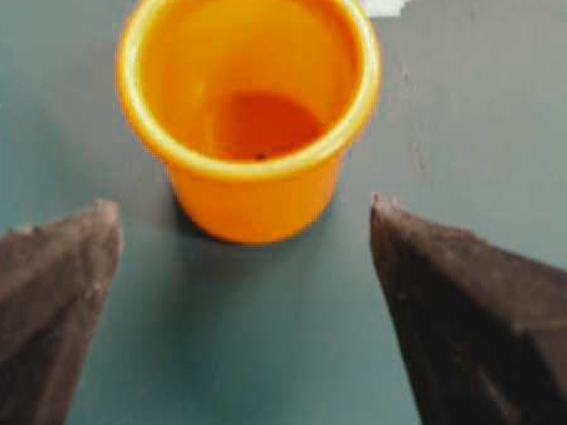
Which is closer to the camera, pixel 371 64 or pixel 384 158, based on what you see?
pixel 371 64

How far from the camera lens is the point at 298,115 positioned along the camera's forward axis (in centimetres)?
18.7

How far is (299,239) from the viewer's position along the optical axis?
194 mm

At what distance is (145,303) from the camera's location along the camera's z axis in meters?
0.187

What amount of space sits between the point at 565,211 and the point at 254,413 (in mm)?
89

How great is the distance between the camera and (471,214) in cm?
19.8

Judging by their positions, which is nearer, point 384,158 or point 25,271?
point 25,271

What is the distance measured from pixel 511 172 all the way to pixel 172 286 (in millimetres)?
89

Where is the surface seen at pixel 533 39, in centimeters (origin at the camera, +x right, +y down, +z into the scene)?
(6.8, -4.7, 21.7)

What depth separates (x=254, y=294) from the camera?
0.618 feet

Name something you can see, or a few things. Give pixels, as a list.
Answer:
- cup (249,90)

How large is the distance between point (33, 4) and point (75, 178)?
0.191 feet

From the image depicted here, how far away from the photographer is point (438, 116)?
0.212m

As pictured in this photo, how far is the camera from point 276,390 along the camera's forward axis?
0.586 feet

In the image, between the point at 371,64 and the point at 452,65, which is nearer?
the point at 371,64

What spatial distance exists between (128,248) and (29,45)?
0.069 m

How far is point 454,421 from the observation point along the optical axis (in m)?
0.116

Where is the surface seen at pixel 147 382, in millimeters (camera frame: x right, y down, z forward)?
(-31, 38, 179)
